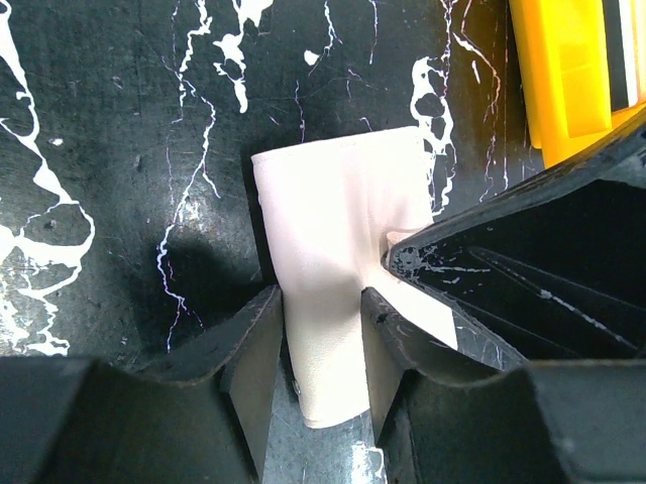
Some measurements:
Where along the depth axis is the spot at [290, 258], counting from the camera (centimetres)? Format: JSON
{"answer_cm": 14.1}
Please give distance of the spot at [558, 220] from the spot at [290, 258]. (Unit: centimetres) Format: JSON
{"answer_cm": 8.4}
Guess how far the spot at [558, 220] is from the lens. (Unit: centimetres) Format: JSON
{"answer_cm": 9.6}
